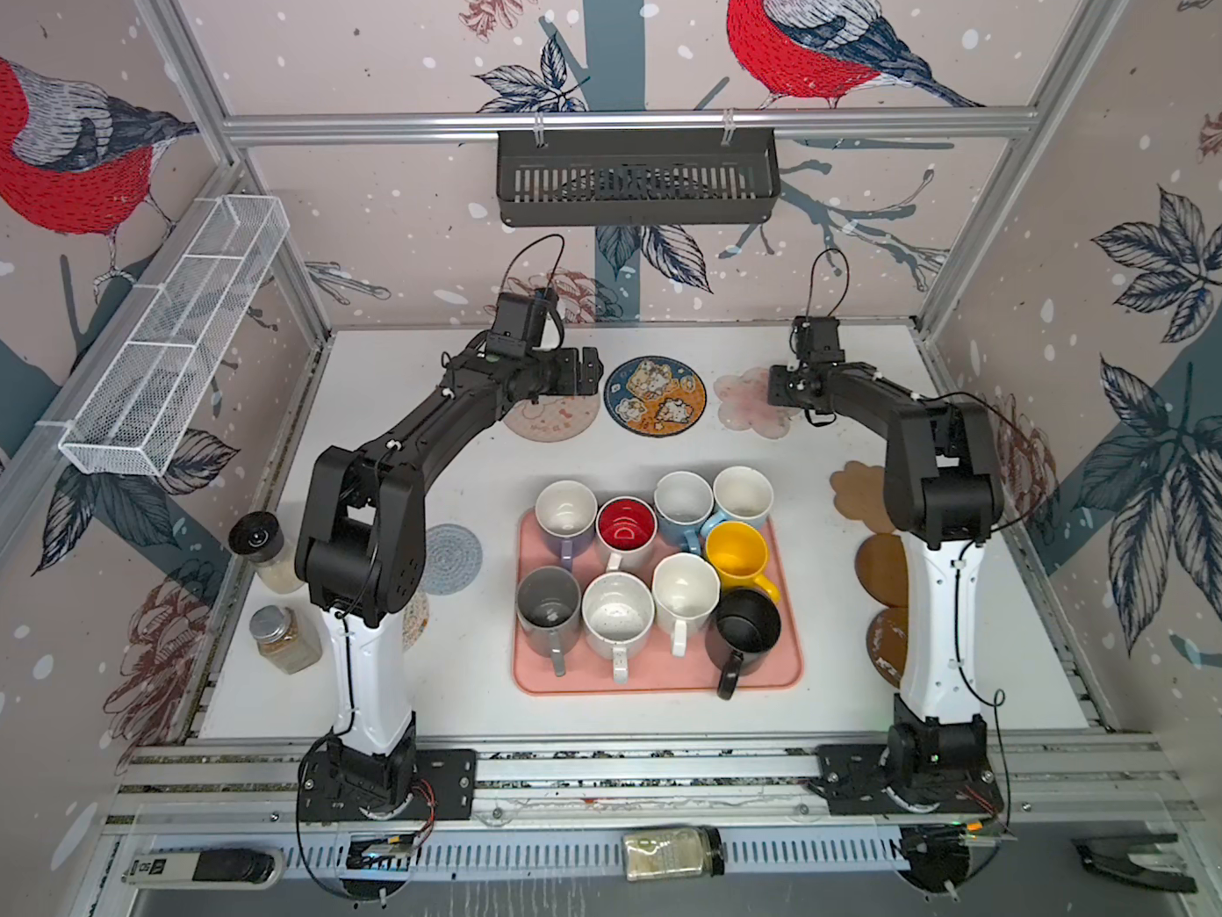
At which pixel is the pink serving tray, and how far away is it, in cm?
(715, 614), 78.0 cm
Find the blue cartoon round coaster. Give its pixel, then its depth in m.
(659, 394), 1.131 m
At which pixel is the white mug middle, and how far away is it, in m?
(687, 585), 0.809 m
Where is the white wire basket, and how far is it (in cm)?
(176, 323), 81.0 cm
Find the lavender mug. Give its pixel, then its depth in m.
(566, 511), 0.947 m
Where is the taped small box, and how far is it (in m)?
(649, 853), 0.672 m
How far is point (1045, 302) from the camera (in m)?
0.94
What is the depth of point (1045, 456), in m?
0.95
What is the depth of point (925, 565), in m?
0.64
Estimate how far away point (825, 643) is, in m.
0.86
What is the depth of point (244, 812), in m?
0.73
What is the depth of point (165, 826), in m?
0.74
